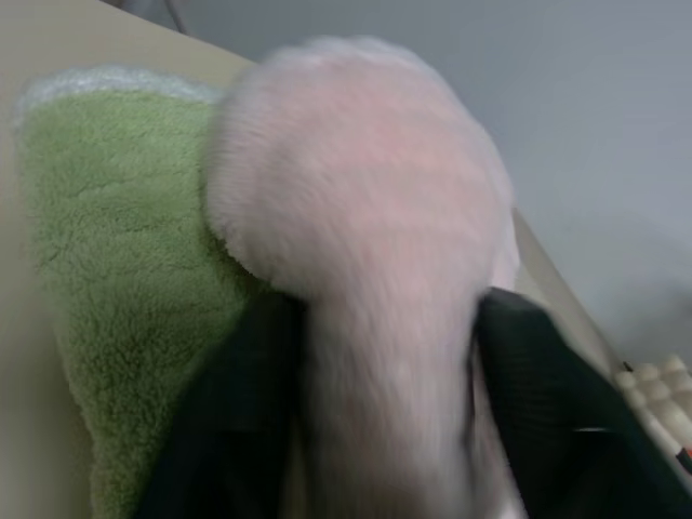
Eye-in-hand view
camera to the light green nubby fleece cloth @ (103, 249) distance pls 9.1 centimetres
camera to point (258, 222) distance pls 8.6 centimetres
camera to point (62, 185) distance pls 9.7 centimetres
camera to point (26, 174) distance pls 9.7 centimetres
